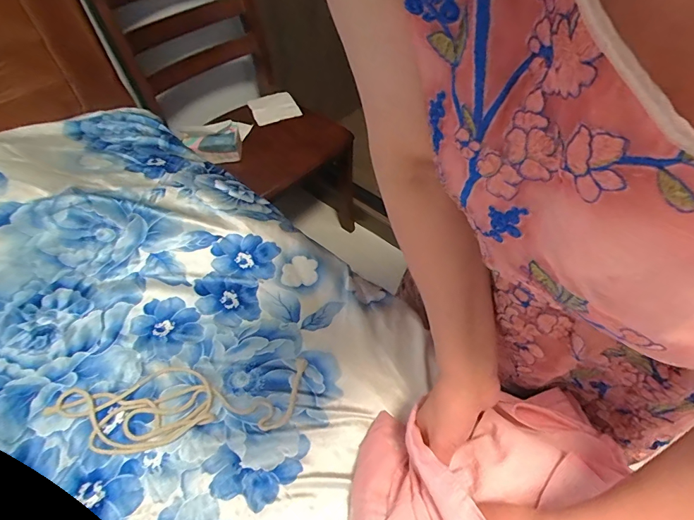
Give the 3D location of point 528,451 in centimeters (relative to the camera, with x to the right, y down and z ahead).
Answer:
(18.3, 19.3, 40.6)

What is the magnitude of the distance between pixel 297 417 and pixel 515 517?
0.908 ft

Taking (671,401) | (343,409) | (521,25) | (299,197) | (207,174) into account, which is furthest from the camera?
(299,197)

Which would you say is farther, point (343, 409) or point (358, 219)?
point (358, 219)

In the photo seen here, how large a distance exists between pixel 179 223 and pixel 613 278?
0.69 m

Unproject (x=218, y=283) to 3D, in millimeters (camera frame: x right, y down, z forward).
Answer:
(-209, 39, 659)

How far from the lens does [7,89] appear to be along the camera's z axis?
0.95 m

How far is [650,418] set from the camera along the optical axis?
0.43 meters

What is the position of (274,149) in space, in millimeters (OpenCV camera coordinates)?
(-218, -332, 1214)

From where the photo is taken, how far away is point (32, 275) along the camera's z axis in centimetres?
67.6

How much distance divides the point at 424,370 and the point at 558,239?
0.37 meters

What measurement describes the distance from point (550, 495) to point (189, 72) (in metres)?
1.36

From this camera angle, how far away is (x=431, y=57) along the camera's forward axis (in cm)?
19.9

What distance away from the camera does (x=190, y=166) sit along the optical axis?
87.4cm

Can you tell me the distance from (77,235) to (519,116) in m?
0.75

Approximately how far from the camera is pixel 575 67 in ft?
0.47

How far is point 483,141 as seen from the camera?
0.21m

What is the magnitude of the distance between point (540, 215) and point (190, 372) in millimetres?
515

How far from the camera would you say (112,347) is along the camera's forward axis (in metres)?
0.61

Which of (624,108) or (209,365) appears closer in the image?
(624,108)

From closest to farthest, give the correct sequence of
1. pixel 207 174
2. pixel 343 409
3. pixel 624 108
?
pixel 624 108 → pixel 343 409 → pixel 207 174

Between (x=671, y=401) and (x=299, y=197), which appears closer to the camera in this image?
(x=671, y=401)

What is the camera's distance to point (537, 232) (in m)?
0.22
